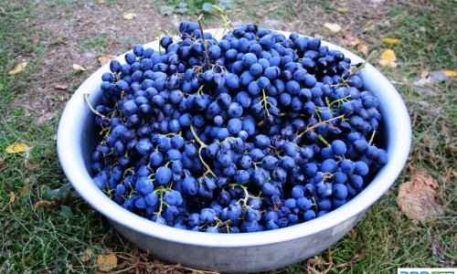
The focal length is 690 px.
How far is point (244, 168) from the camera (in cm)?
73.4
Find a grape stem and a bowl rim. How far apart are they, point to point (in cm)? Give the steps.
Grape stem: pixel (204, 41), depth ≈ 75.4 cm
Bowl rim: pixel (235, 239), depth ≈ 69.1 cm
Difference across the image ≈ 21.1 cm
Depth difference = 75.4 - 69.1 = 6.3 cm
Straight-line distance = sqrt(difference across the image^2 + depth difference^2) = sqrt(21.1^2 + 6.3^2) = 22.0 cm
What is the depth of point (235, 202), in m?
0.736
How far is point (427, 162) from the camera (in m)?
1.025
